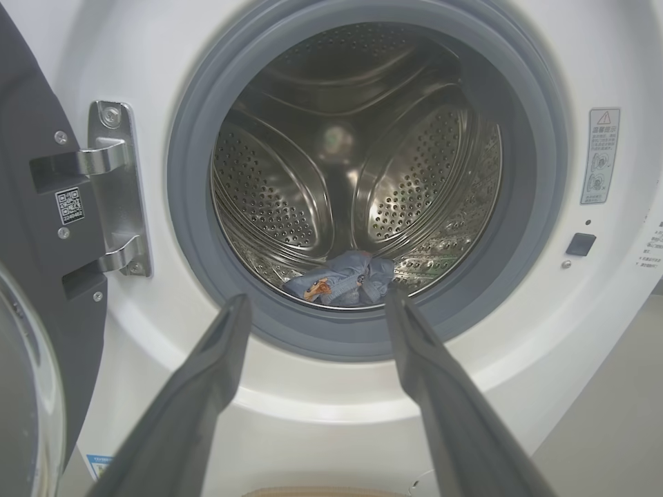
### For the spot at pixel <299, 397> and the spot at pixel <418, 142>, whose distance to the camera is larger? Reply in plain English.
Looks like the spot at pixel <418, 142>.

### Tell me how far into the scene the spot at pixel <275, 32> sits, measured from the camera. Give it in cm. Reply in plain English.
Looks like 20.0 centimeters.

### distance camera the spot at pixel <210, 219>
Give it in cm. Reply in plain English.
Close to 27.3 centimeters.

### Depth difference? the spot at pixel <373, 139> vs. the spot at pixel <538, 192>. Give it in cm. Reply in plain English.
by 28.0 centimeters

